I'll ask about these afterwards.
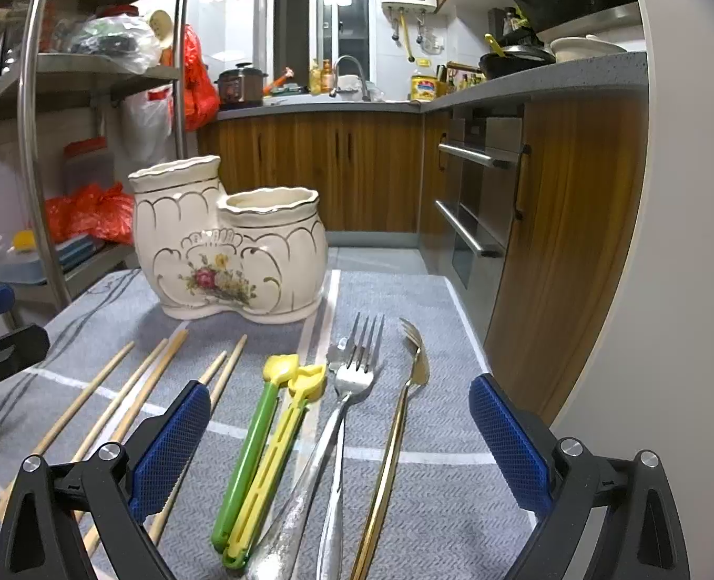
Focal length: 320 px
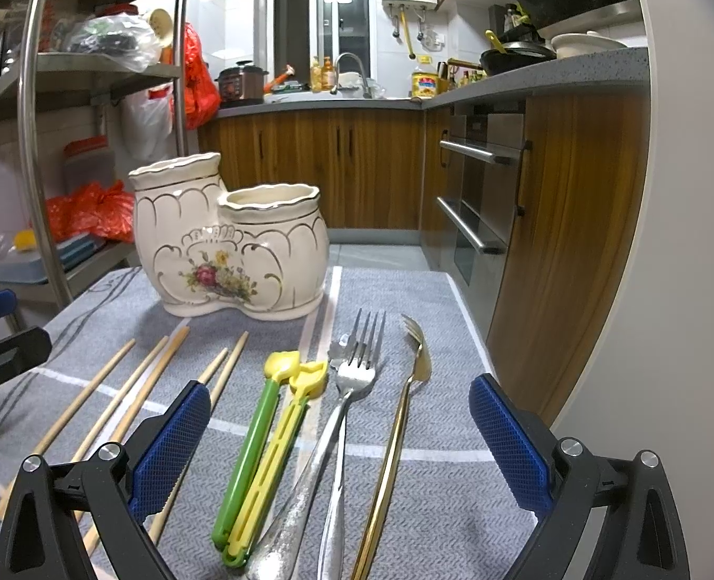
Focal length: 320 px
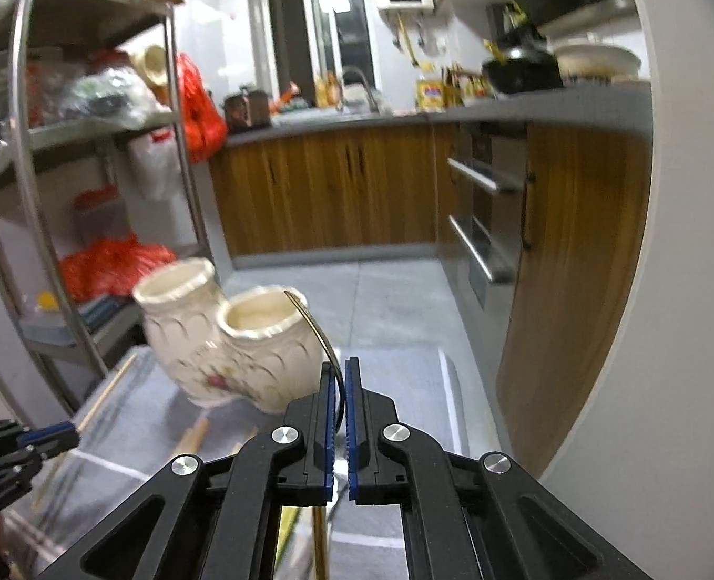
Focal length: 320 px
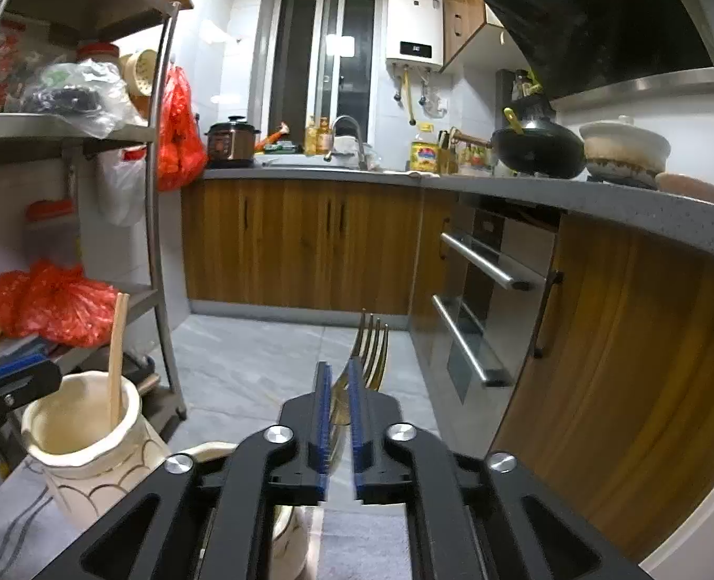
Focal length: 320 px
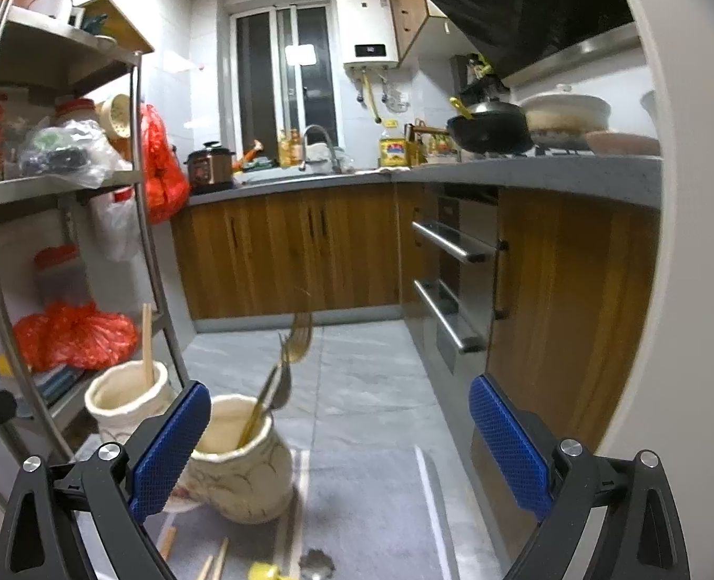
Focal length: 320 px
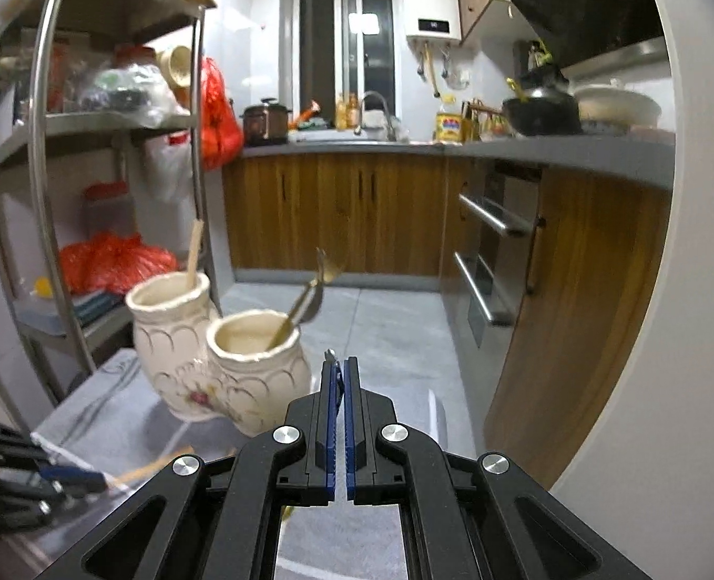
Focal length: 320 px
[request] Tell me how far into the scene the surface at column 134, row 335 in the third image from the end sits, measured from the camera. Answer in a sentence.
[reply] I'd estimate 1053 millimetres.
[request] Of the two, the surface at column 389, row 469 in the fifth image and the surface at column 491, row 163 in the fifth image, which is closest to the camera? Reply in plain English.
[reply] Should be the surface at column 389, row 469 in the fifth image.
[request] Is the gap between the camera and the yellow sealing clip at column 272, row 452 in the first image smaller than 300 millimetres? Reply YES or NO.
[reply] YES
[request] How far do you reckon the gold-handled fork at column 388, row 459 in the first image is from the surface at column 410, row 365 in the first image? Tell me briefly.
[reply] Just about 82 millimetres.
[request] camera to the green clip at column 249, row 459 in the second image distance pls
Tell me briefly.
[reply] Estimated at 140 millimetres.
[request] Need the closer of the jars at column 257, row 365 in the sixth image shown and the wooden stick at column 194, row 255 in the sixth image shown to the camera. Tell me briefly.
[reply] The jars, by the look of it.
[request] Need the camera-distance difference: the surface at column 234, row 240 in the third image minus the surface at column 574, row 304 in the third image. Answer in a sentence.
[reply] It's 1401 millimetres farther away.
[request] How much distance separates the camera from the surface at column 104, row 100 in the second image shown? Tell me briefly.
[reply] Maybe 695 millimetres.
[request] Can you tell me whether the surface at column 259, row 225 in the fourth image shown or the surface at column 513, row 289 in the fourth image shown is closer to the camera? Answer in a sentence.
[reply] The surface at column 513, row 289 in the fourth image shown is closer.
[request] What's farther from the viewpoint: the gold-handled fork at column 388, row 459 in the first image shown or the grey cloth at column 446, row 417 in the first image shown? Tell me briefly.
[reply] Farther: the grey cloth
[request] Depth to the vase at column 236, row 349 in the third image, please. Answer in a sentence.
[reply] The depth is 254 millimetres.
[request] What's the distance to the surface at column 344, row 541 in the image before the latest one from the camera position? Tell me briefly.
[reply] 208 millimetres.
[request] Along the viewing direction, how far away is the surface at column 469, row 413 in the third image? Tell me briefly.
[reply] Looks like 857 millimetres.
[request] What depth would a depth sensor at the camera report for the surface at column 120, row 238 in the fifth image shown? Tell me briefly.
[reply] 904 millimetres from the camera.
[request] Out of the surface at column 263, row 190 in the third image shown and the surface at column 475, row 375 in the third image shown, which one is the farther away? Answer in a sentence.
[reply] That would be the surface at column 263, row 190 in the third image shown.
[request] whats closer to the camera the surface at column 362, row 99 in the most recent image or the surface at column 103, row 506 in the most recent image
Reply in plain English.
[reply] Going with the surface at column 103, row 506 in the most recent image.
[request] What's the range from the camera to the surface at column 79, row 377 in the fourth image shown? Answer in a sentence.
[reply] I'd estimate 146 millimetres.
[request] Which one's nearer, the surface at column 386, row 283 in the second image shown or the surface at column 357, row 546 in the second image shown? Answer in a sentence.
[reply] The surface at column 357, row 546 in the second image shown is the nearer one.
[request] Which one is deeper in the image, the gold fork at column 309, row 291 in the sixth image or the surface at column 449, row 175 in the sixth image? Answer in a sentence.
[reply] I'd go with the surface at column 449, row 175 in the sixth image.
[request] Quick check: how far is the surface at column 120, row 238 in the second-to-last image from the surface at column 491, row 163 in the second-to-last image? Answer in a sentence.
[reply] The distance is about 1133 millimetres.
